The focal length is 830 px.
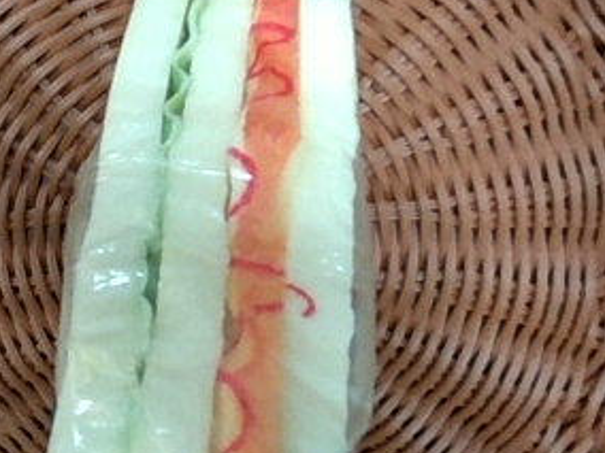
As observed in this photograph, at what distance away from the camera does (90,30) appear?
21.2 centimetres

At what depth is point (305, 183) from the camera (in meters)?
0.15

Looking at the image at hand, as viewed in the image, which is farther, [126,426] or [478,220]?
[478,220]

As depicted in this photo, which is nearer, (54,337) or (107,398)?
(107,398)

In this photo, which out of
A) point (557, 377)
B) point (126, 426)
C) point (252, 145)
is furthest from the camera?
point (557, 377)

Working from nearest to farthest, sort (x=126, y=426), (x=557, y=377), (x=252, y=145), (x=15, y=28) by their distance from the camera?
1. (x=126, y=426)
2. (x=252, y=145)
3. (x=15, y=28)
4. (x=557, y=377)

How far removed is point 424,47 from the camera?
8.52 inches

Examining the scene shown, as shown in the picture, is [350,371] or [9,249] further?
[9,249]

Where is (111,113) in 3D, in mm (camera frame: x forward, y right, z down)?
(158, -37, -22)

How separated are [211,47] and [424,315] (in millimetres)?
101

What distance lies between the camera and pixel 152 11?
0.572 ft

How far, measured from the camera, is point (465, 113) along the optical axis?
0.714ft

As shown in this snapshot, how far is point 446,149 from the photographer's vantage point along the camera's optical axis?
0.22 metres

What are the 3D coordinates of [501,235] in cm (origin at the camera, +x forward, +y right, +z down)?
(22.5, 5.2, 0.2)

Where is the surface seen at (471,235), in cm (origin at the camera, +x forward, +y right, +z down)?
(22.6, 4.4, 0.2)

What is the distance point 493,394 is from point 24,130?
14.7cm

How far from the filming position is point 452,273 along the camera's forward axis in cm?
22.7

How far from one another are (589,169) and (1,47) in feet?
0.52

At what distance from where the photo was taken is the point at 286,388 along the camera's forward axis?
13.6cm

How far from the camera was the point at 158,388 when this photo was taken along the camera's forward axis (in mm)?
132

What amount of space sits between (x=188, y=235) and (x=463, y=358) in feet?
0.37

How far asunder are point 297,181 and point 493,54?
0.09m

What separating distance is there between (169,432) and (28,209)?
0.373 ft
